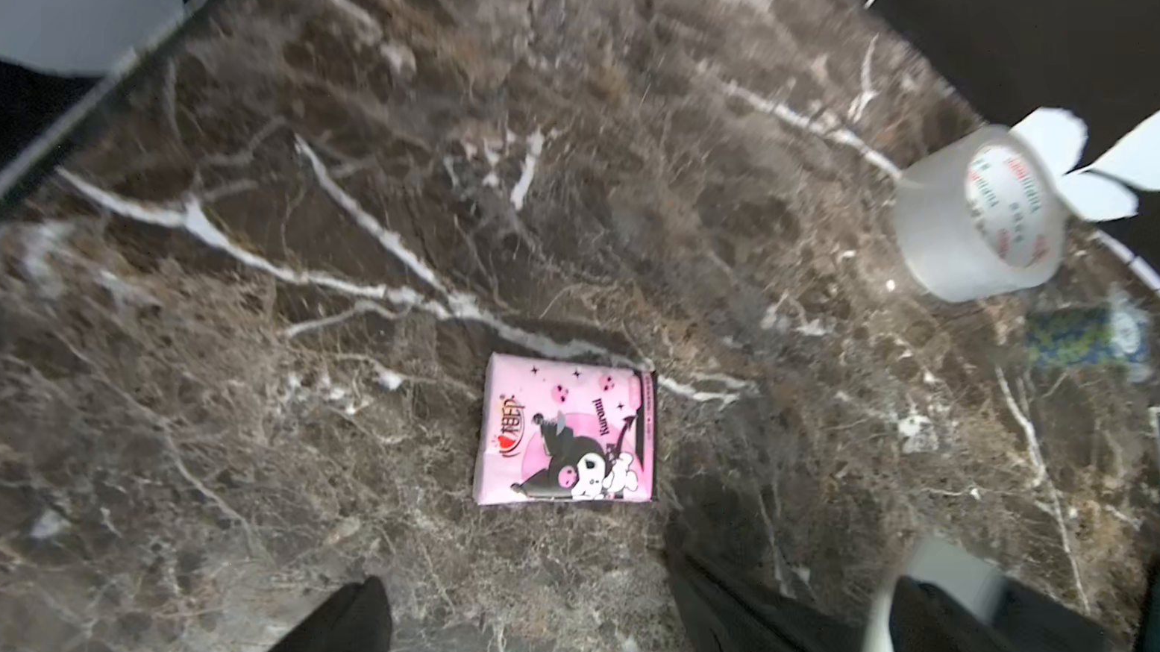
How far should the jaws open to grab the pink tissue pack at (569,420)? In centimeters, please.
6.9 centimeters
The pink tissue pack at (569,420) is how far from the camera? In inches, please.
7.9 inches
